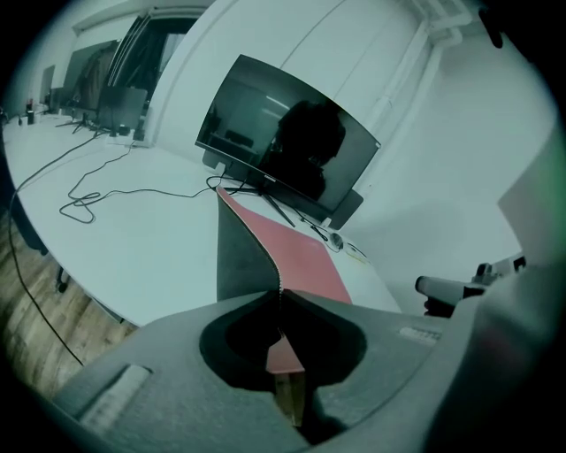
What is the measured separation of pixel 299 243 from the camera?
0.433 m

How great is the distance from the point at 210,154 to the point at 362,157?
0.624m

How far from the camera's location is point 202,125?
1.191ft

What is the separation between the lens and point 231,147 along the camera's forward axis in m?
0.414

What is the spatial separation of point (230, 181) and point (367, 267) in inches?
30.47

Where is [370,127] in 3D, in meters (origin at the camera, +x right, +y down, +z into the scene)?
(0.453, -0.487, 0.507)

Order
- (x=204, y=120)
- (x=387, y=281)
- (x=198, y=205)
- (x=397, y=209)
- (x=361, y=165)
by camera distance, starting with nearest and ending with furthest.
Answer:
(x=198, y=205)
(x=204, y=120)
(x=361, y=165)
(x=387, y=281)
(x=397, y=209)

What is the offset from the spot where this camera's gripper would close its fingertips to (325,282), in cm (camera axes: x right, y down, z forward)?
(11.5, 10.4, 22.6)

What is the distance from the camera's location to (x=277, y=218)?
1.666ft

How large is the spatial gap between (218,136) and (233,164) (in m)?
0.141

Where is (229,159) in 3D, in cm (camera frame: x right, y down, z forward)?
(-18.3, -23.5, 43.6)

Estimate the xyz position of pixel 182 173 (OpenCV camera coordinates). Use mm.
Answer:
(-353, -185, 403)

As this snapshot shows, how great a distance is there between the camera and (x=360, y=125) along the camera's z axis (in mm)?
384

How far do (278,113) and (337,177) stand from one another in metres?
0.316

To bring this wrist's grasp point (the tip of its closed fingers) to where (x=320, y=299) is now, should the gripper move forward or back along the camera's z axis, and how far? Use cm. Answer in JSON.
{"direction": "back", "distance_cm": 2.4}

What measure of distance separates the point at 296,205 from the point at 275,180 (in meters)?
0.216

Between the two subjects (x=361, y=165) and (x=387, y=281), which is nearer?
(x=361, y=165)

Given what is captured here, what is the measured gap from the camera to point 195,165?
510 mm

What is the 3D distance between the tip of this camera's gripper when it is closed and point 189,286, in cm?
15.8

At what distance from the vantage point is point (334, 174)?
480 millimetres

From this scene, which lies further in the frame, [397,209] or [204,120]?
[397,209]

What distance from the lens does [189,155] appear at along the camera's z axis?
0.549 metres

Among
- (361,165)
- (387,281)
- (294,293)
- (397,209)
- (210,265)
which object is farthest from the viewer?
(397,209)

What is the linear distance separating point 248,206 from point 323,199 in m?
0.298

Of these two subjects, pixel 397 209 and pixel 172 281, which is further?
pixel 397 209

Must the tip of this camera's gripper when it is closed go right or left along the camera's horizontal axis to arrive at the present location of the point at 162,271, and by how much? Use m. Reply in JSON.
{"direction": "left", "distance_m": 0.184}

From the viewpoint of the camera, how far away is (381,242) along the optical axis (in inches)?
28.76
